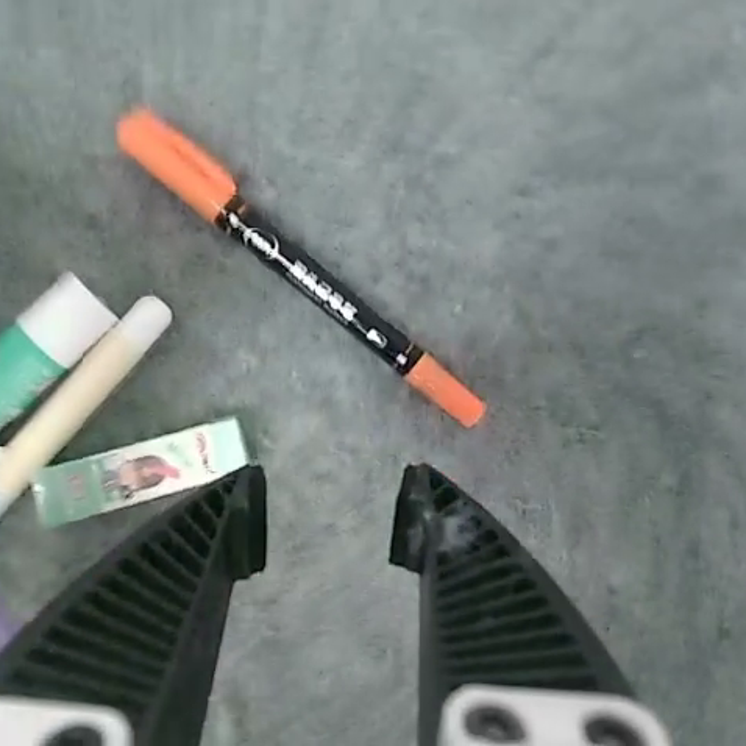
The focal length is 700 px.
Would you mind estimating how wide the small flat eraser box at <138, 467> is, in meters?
Looks like 0.017 m.

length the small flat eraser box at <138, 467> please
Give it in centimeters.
Probably 5.9 cm.

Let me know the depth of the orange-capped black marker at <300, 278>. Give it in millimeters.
About 213 mm from the camera.

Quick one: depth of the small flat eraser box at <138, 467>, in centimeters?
About 19.6 cm from the camera.

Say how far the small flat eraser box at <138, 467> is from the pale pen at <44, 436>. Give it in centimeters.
roughly 3.0 cm

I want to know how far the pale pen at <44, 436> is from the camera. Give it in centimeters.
Its depth is about 20.3 cm.

